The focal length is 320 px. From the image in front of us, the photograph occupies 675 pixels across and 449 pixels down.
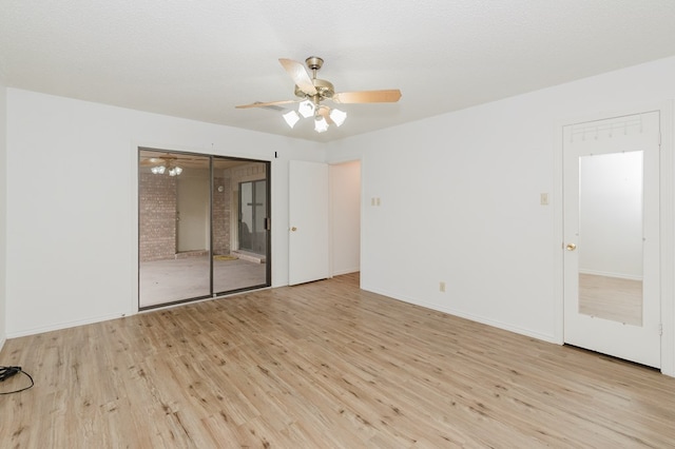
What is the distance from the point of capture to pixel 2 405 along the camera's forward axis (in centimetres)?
216

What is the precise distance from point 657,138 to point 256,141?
4602 mm

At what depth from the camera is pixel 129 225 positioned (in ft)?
12.9

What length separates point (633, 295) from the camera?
277cm

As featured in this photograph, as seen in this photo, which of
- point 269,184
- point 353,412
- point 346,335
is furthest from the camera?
point 269,184

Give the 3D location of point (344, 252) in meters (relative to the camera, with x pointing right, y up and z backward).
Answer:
(0.14, -0.56, -6.41)

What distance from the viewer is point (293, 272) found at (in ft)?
17.6

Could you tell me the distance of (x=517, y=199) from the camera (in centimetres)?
342

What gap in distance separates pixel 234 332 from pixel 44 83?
3075 mm

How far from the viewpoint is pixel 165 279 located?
19.2ft

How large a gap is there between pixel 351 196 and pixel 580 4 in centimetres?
483

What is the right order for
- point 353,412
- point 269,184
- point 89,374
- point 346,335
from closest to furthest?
point 353,412
point 89,374
point 346,335
point 269,184

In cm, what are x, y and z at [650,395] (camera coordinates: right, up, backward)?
(220, -121, -226)

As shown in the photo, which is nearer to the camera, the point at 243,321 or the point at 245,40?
the point at 245,40

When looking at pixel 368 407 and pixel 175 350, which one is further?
pixel 175 350

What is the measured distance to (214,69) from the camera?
2773 millimetres

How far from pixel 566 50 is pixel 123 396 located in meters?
4.11

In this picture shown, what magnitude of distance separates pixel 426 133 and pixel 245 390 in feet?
11.8

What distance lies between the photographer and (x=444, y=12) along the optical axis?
6.46 ft

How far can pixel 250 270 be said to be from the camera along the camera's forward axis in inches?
268

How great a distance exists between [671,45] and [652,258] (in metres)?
1.64

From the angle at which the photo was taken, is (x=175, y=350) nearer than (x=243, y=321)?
Yes

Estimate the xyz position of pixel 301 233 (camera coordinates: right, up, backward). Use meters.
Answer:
(-0.62, -0.15, -5.46)
